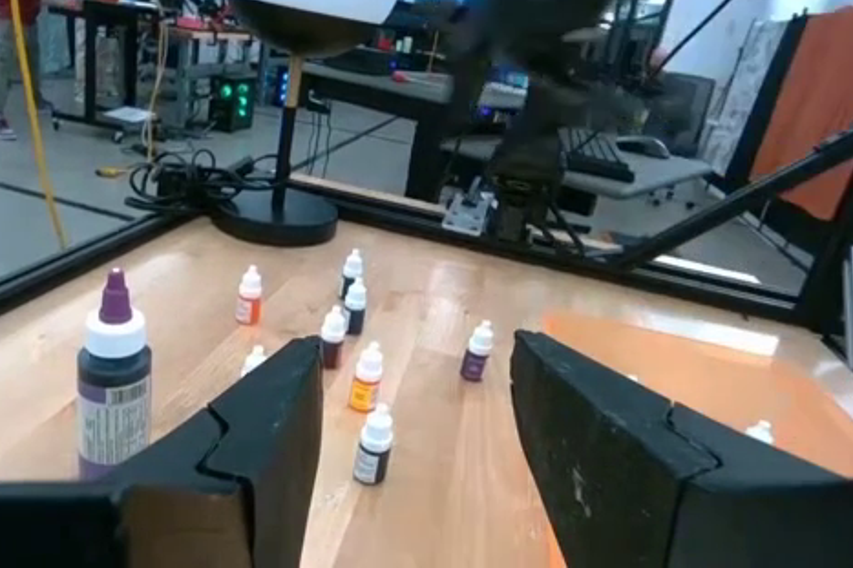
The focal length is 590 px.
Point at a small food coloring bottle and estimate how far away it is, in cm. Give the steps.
Location: (481, 346)
Edge pixels: (467, 380), (488, 322)
Apparent size = sqrt((488 - 467)**2 + (380 - 322)**2) = 62 px
True size ~ 4.9 cm
Distance from the camera = focal length * true size / apparent size = 590 * 4.9 / 62 = 46.6 cm
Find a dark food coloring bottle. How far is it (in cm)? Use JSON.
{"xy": [358, 293], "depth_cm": 49.6}
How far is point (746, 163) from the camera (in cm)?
352.3
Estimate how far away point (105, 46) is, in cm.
443.0
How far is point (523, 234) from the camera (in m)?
0.755
